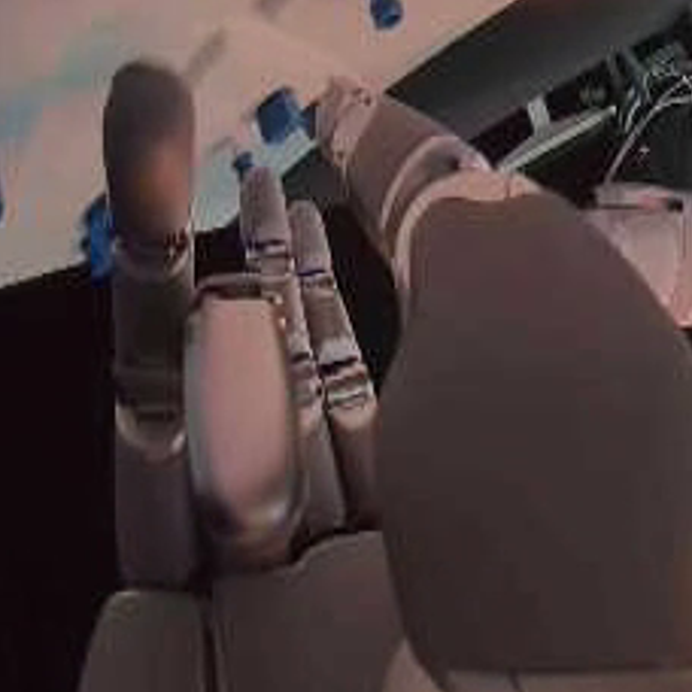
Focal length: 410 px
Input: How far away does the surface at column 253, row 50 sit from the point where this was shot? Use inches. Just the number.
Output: 6.2
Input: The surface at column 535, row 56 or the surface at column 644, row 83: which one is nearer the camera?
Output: surface at column 535, row 56
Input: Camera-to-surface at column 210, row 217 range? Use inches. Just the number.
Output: 13.1
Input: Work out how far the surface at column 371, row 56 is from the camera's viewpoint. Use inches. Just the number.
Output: 8.3
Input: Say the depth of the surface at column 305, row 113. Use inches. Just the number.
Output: 9.0
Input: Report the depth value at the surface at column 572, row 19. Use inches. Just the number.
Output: 11.0
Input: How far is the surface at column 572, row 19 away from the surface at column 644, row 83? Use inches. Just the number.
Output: 38.0
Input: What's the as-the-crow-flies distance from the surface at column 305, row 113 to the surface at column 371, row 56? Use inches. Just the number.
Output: 1.9
